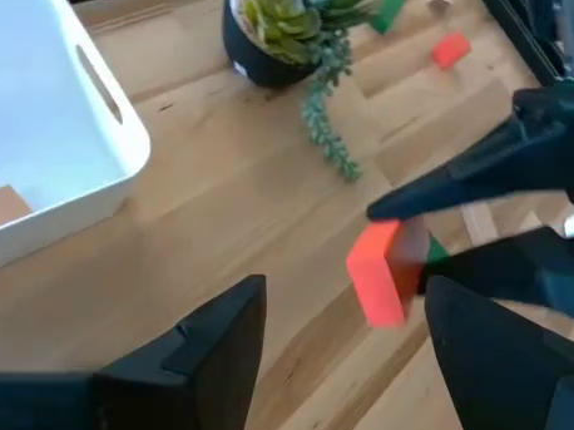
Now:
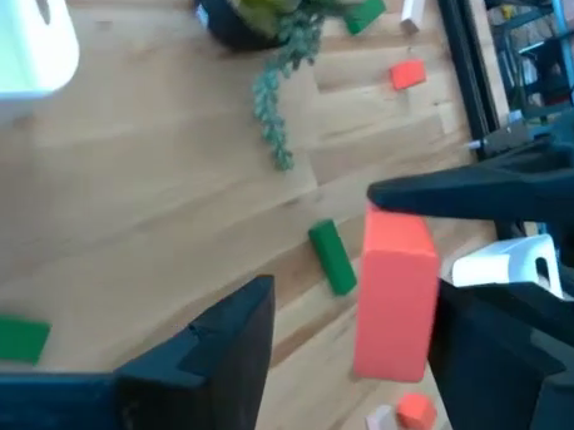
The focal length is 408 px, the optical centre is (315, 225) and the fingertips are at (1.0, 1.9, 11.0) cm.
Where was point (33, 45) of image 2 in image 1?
[116, 143]
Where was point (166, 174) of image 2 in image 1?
[248, 217]
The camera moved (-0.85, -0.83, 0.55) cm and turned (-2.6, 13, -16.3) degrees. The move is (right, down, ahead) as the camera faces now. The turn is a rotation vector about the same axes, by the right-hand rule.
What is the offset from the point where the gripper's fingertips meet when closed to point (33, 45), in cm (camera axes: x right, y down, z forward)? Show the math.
In image 1: (116, 143)
Lens distortion: small, but there's too little parallax to triangulate reliably
Depth ~ 23.4 cm
Right of the camera ~ -16.5 cm
Down from the camera ~ -10.5 cm
Offset = (right, down, depth) - fingertips = (-16.5, -10.5, 23.4) - (1.0, 1.9, 11.0) = (-17.5, -12.4, 12.4) cm
Would the fingertips close on that exact spot? no
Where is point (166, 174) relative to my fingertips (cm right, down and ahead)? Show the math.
In image 1: (248, 217)
Lens distortion: small
Without the rotation = (248, 217) rotated by (2.6, -13, 16.3) degrees = (157, 164)
Disparity in y = 164 - 174 = -10 px
Pixels from centre = 164 - 225 = -61 px
Depth = (focal length * move down - pixels from centre * move ahead) / disparity = (408 * (-0.83) - (-61) * 0.55) / (-10) = (-338.64 - (-33.55)) / (-10) = -305.09 / (-10) = 30.5 cm
Right of the camera ~ -11.3 cm
Down from the camera ~ -3.8 cm
Offset = (right, down, depth) - fingertips = (-11.3, -3.8, 30.5) - (1.0, 1.9, 11.0) = (-12.3, -5.7, 19.5) cm
Would the fingertips close on that exact spot? no
